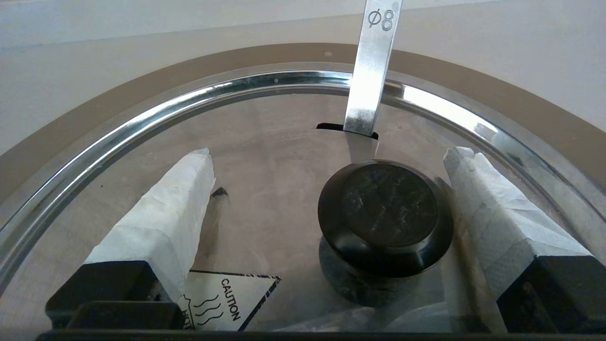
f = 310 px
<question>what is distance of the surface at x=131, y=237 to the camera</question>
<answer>8.8 cm</answer>
